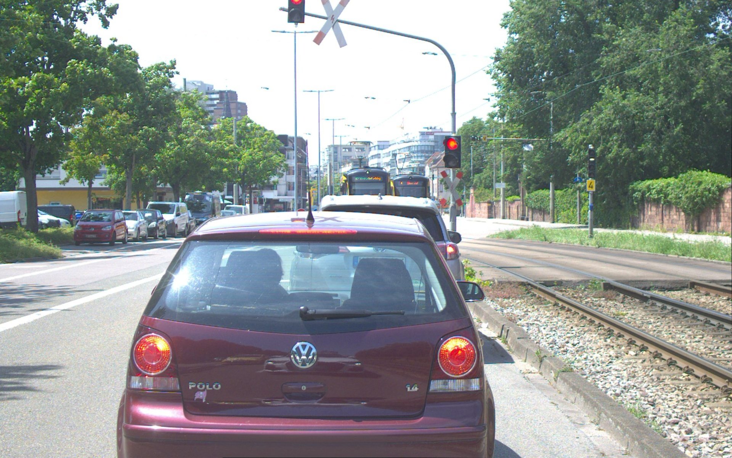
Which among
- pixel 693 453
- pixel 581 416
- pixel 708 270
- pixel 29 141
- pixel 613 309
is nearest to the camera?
pixel 693 453

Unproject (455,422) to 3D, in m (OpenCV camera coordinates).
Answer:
(0.37, 0.79, 5.25)

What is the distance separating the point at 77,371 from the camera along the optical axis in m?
11.9

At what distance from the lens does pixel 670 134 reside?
67306 millimetres

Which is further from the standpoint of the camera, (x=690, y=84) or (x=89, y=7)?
(x=690, y=84)

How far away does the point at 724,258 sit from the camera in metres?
31.2

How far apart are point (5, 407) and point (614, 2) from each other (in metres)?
68.0

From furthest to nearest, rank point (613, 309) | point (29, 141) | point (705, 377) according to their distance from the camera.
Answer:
1. point (29, 141)
2. point (613, 309)
3. point (705, 377)

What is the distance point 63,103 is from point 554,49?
107 feet

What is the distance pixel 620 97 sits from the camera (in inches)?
2647

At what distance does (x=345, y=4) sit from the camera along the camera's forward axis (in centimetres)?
2983

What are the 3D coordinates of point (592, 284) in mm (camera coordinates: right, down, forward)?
(4241, 1116, 24230)

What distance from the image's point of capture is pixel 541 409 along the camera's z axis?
1002 centimetres

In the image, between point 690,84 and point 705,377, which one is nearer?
point 705,377

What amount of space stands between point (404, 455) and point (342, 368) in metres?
0.42

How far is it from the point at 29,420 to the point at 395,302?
4422 mm

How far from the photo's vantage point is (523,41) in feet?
253

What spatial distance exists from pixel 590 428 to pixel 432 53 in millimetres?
28487

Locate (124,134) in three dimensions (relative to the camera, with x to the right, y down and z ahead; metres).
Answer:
(-11.57, -4.30, 63.38)

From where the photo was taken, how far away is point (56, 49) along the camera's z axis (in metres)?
51.2

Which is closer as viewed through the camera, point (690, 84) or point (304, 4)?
point (304, 4)

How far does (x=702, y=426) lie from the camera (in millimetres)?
9139

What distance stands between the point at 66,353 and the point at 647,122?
2289 inches
